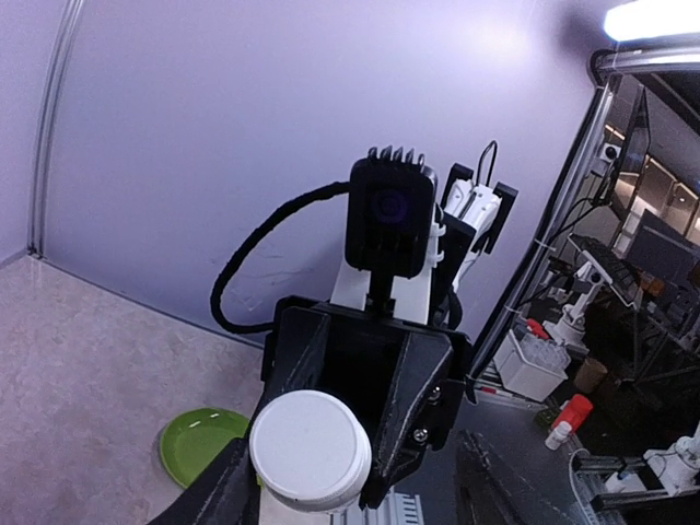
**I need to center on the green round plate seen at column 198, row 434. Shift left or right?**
left

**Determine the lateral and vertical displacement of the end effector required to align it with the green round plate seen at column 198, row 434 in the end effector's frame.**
20.3 cm to the left, 31.6 cm down

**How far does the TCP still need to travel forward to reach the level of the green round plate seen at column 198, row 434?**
24.5 cm

